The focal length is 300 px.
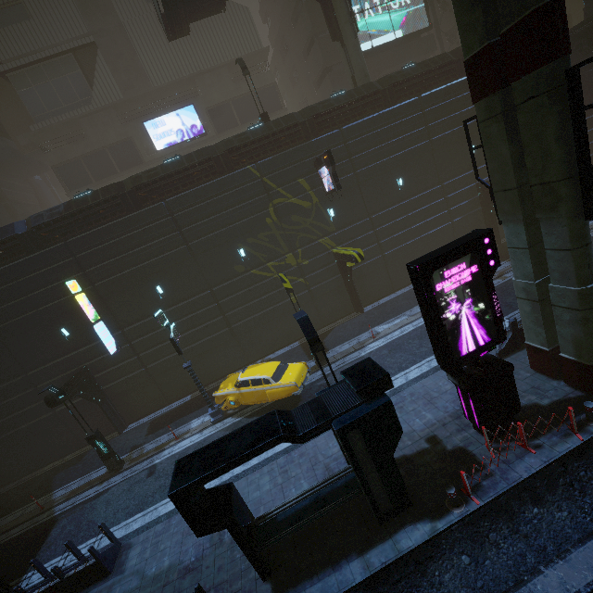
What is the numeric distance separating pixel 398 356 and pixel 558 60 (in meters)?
11.6

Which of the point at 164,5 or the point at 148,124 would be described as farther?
the point at 148,124

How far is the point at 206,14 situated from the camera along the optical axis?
69.5ft

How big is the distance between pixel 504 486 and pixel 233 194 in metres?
18.2

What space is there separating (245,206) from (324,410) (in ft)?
47.9

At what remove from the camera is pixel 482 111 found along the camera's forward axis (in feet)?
26.8

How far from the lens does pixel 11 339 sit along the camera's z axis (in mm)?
17500

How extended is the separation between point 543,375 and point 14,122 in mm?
46313

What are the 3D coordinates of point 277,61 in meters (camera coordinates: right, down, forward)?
(-2.42, -29.93, 37.78)

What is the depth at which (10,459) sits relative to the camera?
18734 millimetres

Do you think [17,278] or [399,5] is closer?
[17,278]

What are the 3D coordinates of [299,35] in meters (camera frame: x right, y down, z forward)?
(0.33, -26.39, 30.00)

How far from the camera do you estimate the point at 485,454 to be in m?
8.65

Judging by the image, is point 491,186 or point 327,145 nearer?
point 491,186

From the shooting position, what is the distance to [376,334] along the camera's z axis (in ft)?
57.8

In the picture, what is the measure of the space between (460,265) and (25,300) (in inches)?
866

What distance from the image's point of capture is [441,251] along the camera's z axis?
298 inches

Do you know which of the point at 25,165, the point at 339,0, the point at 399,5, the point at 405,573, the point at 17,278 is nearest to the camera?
the point at 405,573

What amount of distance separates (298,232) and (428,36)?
27.1 metres

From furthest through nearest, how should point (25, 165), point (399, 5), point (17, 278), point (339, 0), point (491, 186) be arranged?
1. point (25, 165)
2. point (399, 5)
3. point (339, 0)
4. point (17, 278)
5. point (491, 186)

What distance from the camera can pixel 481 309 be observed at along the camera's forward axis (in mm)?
8133

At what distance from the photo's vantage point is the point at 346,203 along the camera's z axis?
2036cm

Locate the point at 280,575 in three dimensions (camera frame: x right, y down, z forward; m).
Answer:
(-0.43, 7.44, 7.89)
